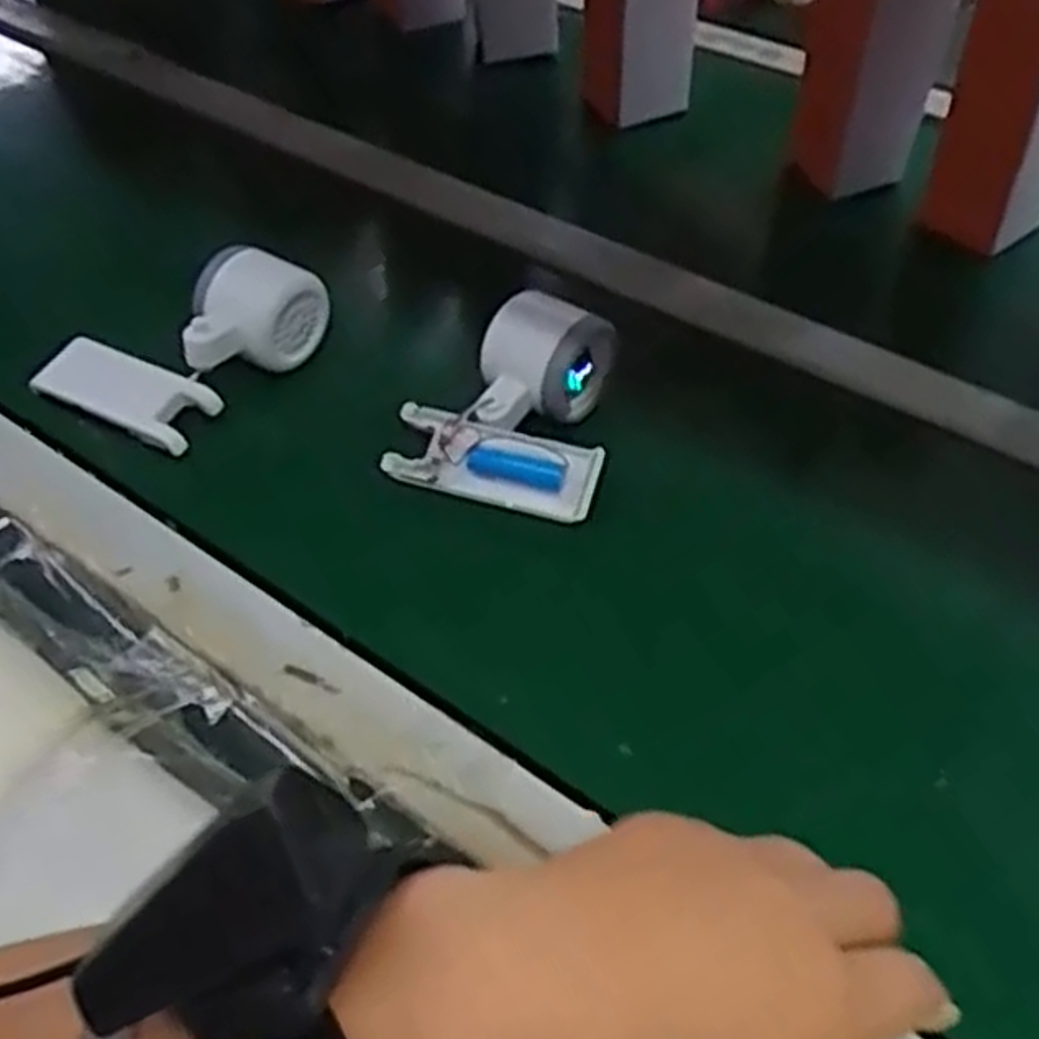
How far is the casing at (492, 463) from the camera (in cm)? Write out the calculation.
Edges: (380, 457), (592, 507)
Real size ≈ 10.9 cm
Apparent size = √((592 − 380)² + (507 − 457)²) = 218 px
Focal length ≈ 1130 px
Distance from the camera = focal length × real size ÷ apparent size = 1130 × 10.9 ÷ 218 = 56.5 cm
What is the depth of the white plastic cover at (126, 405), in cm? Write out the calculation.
Edges: (66, 344), (217, 415)
Real size ≈ 8.8 cm
Apparent size = √((217 − 66)² + (415 − 344)²) = 167 px
Distance from the camera = focal length × real size ÷ apparent size = 1130 × 8.8 ÷ 167 = 59.5 cm
